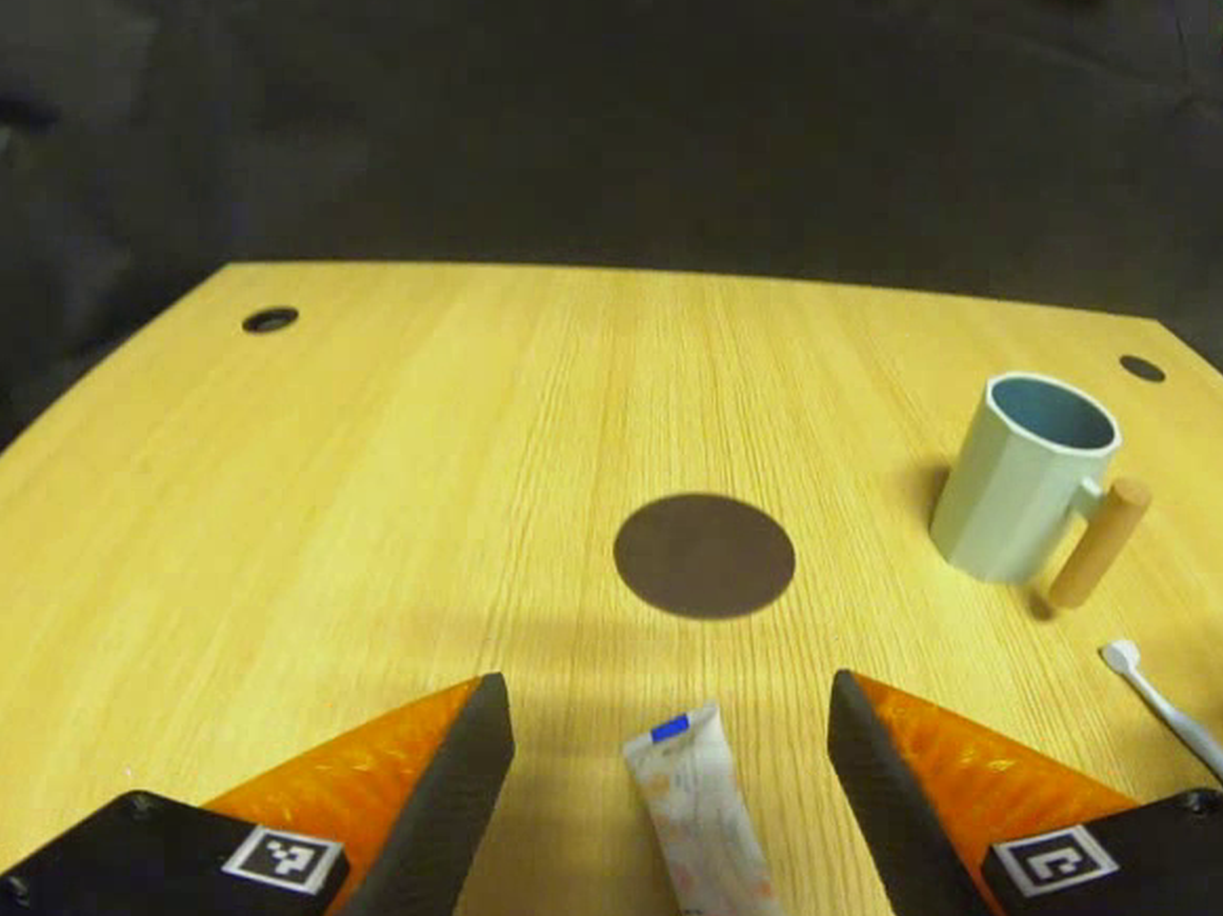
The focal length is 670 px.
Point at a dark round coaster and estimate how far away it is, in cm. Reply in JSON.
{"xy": [704, 554], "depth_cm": 32.1}
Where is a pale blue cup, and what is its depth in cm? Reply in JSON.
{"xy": [1019, 474], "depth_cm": 27.2}
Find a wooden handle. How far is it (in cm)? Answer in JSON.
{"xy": [1097, 546], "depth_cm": 24.5}
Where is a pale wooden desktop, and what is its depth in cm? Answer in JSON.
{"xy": [333, 470], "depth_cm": 35.4}
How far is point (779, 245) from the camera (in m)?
0.640
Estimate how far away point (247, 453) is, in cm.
35.5
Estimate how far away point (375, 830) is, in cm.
7.4
